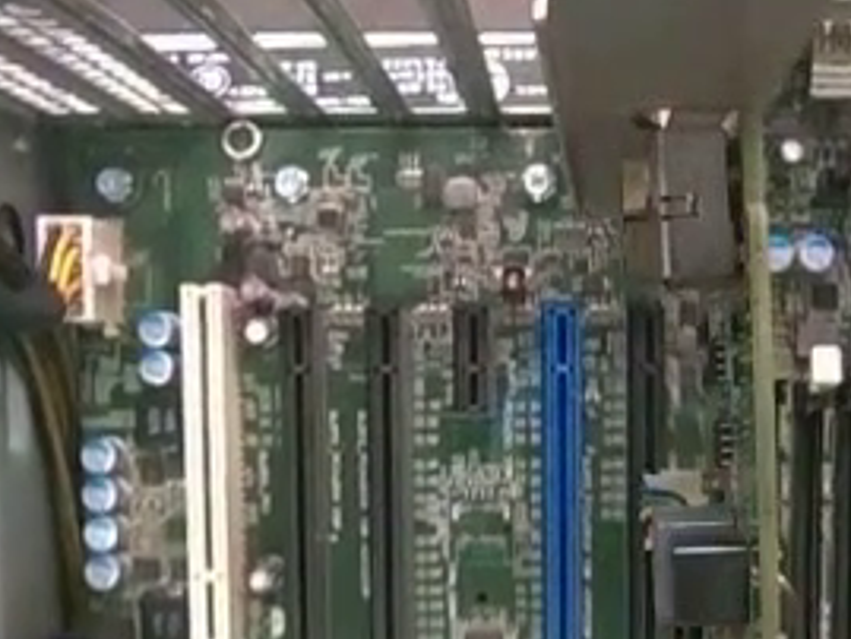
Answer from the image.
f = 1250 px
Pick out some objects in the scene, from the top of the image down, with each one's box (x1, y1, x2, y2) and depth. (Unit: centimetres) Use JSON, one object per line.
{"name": "cylindrical capacitor", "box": [136, 310, 180, 348], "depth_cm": 28.9}
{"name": "cylindrical capacitor", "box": [82, 554, 127, 595], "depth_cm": 29.1}

